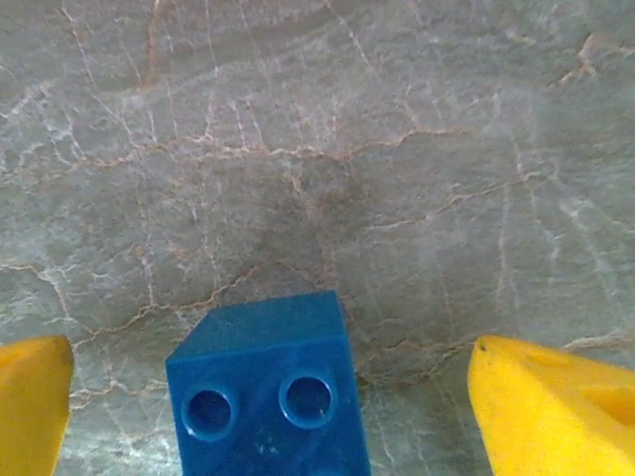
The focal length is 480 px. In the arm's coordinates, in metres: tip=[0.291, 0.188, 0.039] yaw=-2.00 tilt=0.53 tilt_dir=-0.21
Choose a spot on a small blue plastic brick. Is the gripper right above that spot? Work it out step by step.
Small blue plastic brick: at (263, 385)
Where the gripper would land: (272, 359)
Gap right in the picture ~ 0.000 m
Gap up in the picture ~ 0.001 m
Picture right, in the arm's axes = (cos(yaw), sin(yaw)) = (cos(-2.00), sin(-2.00)) = (-0.416, -0.909)
Picture up, in the arm's axes = (-sin(yaw), cos(yaw)) = (0.909, -0.416)
Move = gap right * picture right + gap up * picture up = 0.000 * (-0.416, -0.909) + 0.001 * (0.909, -0.416) = (0.001, 0.000) m
New position = tip + move = (0.291, 0.188) + (0.001, 0.000) = (0.292, 0.188) m
Distance to move = sqrt(0.001**2 + 0.000**2) = 0.001 m
Lined up (within 0.02 m)? 0.001 < 0.02, so yes
